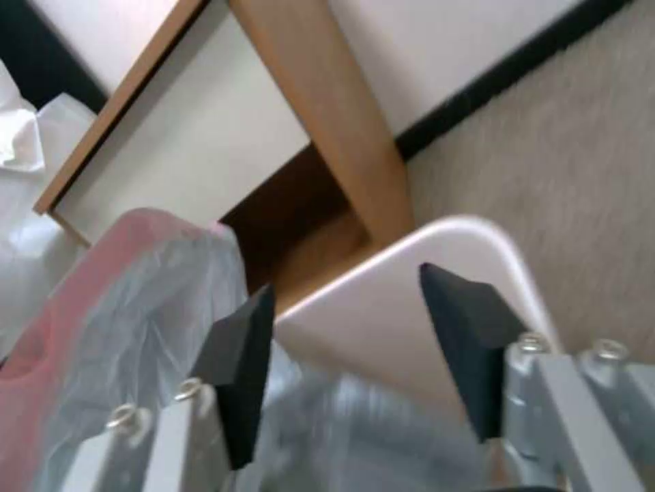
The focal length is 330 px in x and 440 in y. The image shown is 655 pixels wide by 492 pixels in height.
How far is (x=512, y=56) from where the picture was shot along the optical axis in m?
0.630

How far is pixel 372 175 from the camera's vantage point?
54.9 cm

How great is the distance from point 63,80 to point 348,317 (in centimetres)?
75.5

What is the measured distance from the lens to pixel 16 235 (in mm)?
495

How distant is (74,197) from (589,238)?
71.1 cm

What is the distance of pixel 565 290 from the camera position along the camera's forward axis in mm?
449

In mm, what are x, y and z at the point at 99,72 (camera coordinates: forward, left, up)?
(708, 495, 285)

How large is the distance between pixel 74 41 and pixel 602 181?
0.977 m

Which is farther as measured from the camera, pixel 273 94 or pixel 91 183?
pixel 91 183

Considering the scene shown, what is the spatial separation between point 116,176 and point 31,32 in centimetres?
44.3

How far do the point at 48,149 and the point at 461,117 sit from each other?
0.786 m

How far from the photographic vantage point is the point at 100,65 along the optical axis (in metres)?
0.698

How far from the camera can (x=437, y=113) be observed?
0.710 metres

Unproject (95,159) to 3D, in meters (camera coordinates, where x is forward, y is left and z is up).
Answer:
(0.408, 0.290, 0.083)

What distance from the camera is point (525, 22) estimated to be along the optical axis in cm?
59.9

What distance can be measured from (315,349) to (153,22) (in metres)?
0.635

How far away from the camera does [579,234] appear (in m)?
0.470

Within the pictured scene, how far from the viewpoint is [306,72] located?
1.350 ft

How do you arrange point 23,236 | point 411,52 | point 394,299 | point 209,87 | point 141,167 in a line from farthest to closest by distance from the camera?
point 411,52
point 23,236
point 141,167
point 209,87
point 394,299

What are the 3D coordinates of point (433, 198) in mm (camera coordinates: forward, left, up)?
(687, -217, 78)

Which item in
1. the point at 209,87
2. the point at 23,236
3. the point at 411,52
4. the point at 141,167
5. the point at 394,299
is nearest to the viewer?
the point at 394,299

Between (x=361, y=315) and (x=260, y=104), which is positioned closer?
(x=361, y=315)

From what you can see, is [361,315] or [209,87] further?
[209,87]
